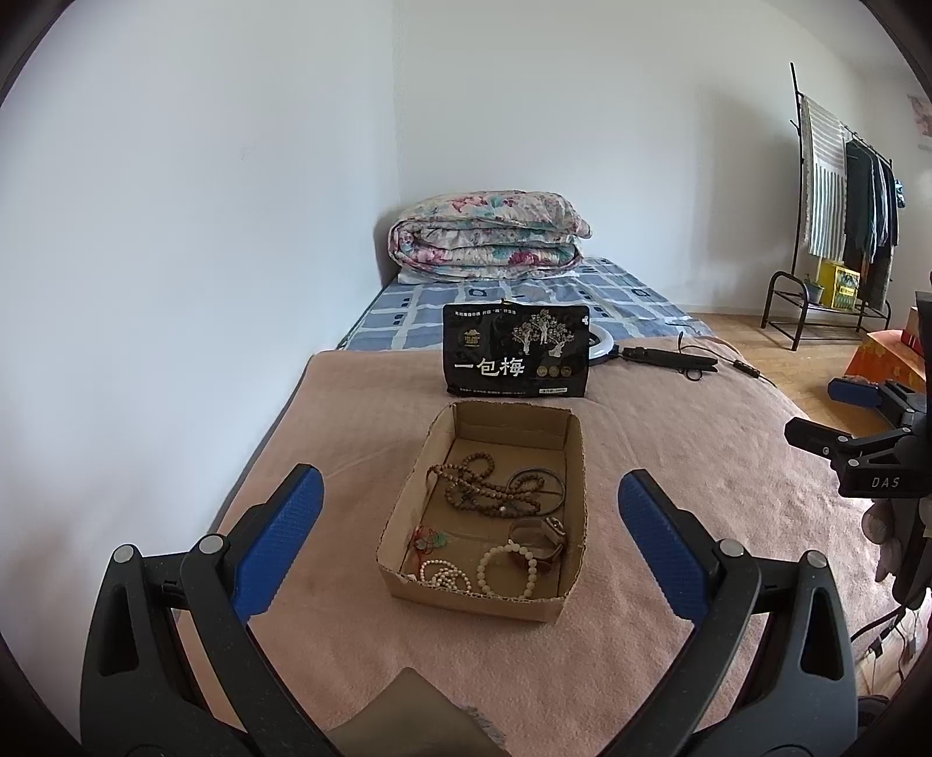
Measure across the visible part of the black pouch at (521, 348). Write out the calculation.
Actual size: about 23.4 cm
Edges: (442, 347), (588, 350)
Apparent size = sqrt((588 - 442)^2 + (350 - 347)^2) = 146 px
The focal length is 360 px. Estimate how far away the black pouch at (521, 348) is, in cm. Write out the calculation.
Distance from the camera = focal length * actual size / apparent size = 360 * 23.4 / 146 = 57.7 cm
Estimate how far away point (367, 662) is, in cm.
22.4
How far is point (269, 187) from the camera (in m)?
0.502
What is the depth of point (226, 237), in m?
0.406
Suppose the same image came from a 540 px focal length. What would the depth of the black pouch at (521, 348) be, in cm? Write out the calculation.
Distance from the camera = focal length * actual size / apparent size = 540 * 23.4 / 146 = 86.5 cm
